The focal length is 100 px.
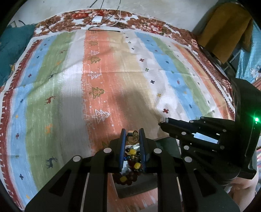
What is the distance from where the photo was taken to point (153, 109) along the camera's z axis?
28.8 cm

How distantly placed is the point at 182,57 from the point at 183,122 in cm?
61.0

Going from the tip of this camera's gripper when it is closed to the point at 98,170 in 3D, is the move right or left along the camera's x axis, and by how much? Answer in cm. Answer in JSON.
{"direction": "left", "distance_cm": 2.3}

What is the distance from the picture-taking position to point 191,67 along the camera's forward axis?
1.755ft

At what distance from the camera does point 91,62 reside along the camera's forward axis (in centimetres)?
29.4

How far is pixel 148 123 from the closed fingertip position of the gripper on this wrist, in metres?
0.139

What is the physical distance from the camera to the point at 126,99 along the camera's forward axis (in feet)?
0.912

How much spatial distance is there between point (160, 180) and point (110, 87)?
0.266m

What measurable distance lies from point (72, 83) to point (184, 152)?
30.8cm

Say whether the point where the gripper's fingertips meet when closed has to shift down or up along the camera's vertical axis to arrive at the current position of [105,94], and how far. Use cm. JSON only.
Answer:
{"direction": "up", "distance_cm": 7.2}

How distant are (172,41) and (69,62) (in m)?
0.815

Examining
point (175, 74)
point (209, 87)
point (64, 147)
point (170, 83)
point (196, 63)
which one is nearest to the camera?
point (64, 147)

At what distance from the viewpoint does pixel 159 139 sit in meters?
0.180

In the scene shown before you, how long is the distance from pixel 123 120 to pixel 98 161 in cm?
18.3

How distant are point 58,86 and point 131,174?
11.62 inches

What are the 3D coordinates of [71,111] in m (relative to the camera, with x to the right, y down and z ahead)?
(-0.148, 0.010, 0.214)

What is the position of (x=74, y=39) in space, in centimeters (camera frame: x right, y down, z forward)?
(-28.3, -34.0, 34.7)

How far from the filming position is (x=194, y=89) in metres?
0.415

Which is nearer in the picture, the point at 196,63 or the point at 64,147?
the point at 64,147

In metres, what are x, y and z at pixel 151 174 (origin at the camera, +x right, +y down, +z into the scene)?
(0.045, 0.158, 0.197)

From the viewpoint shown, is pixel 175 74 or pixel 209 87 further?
pixel 209 87

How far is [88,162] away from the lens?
0.220 feet

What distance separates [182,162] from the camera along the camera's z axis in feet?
0.213

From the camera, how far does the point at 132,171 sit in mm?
182

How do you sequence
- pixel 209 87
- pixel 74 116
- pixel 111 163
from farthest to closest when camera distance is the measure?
pixel 209 87
pixel 74 116
pixel 111 163

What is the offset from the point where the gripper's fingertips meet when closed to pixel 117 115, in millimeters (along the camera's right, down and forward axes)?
(-37, -17, 118)

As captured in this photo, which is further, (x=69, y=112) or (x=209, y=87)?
(x=209, y=87)
